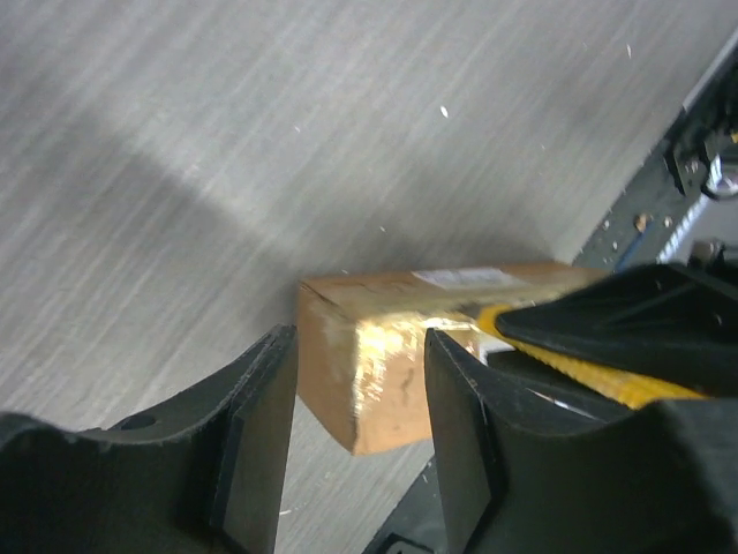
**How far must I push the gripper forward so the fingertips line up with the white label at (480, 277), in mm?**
Approximately 103 mm.

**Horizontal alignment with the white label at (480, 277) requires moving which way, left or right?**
Right.

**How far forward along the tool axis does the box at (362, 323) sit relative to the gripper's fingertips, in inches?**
Approximately 1.2 in.

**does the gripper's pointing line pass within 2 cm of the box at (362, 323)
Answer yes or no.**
No.

